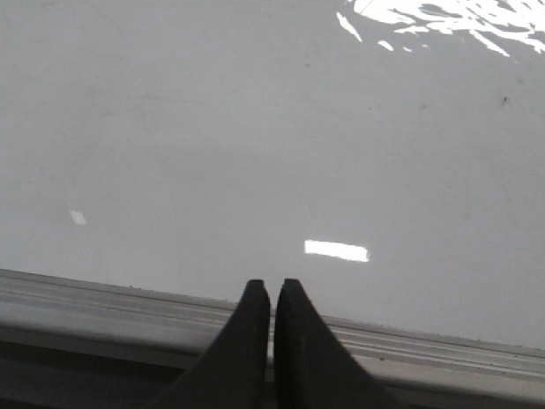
**Question:** Depth estimate for pixel column 211, row 346, please.
**Answer:** Depth: 0.082 m.

**Question:** Determine whether pixel column 364, row 316 is positioned at a distance of less than 0.08 m from the camera.
**Answer:** no

**Question:** depth of pixel column 201, row 330
**Answer:** The camera is 0.169 m from pixel column 201, row 330.

**Question:** What depth does the camera see pixel column 276, row 67 at?
**Answer:** Looks like 0.171 m.

**Question:** What's the z-distance of pixel column 175, row 10 from the camera?
**Answer:** Around 0.172 m.

**Question:** So how far away from us is pixel column 186, row 143 in this picture?
**Answer:** Close to 0.171 m.

**Question:** Find the real distance, not the image one, between pixel column 186, row 143 and pixel column 201, row 330.
**Answer:** Estimated: 0.072 m.

**Question:** What's the depth to pixel column 252, row 24?
**Answer:** Estimated at 0.172 m.

